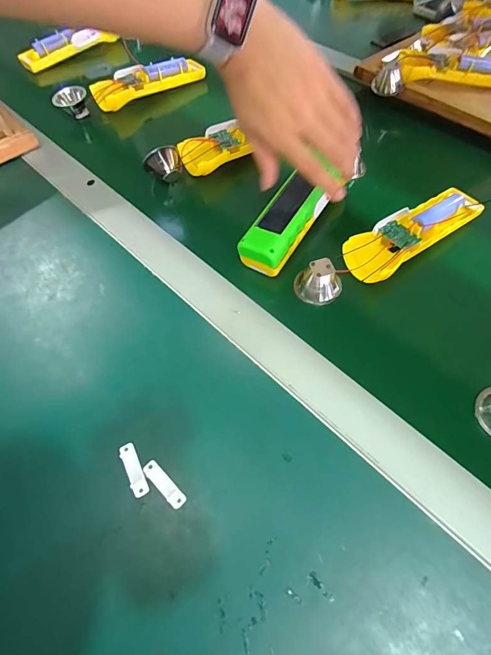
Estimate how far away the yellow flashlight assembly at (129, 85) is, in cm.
52.5
